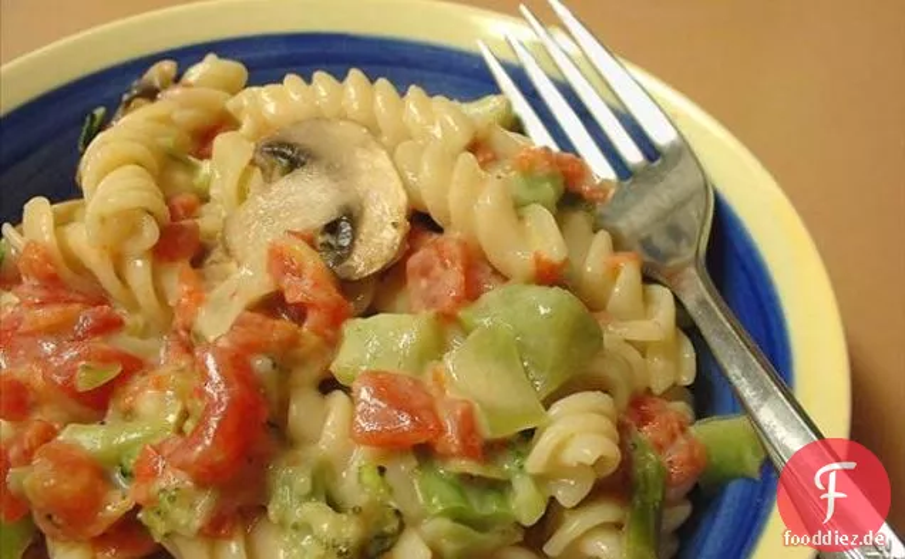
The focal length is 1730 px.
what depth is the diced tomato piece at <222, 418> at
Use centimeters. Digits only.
29.9
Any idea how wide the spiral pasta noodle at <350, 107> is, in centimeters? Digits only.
1.0
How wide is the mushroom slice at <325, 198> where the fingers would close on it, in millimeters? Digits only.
31
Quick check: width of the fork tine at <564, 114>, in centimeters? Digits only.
0.3
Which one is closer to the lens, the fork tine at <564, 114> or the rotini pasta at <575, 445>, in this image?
rotini pasta
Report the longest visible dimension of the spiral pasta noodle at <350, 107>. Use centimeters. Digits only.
5.0
